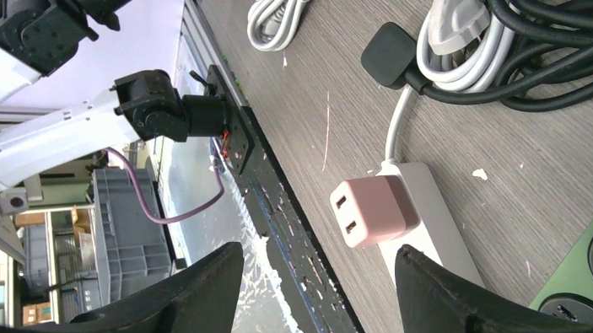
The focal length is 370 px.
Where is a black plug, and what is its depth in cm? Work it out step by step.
Pixel: (389, 61)
Endpoints: (378, 82), (416, 44)
Apparent span = √((416 − 378)² + (82 − 44)²) = 54 px
Real span ≈ 3.4 cm
Distance = focal length × real span ÷ apparent span = 370 × 3.4 ÷ 54 = 23.3 cm
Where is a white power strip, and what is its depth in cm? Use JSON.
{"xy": [433, 238], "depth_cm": 23.8}
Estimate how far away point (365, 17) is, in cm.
30.7
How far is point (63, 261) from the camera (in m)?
3.708
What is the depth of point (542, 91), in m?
0.199
